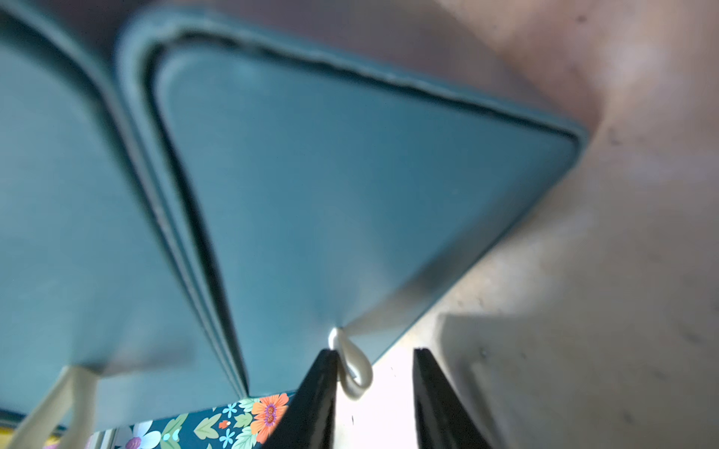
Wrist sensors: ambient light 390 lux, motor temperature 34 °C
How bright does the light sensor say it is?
The light sensor reads 390 lux.
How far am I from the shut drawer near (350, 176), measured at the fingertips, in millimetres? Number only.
75
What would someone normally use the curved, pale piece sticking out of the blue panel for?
It is normally used for pulling the drawer open.
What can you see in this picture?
Blue drawers, pale handles, gripper fingers, floral pattern, mottled surface
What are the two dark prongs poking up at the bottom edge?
Gripper fingers
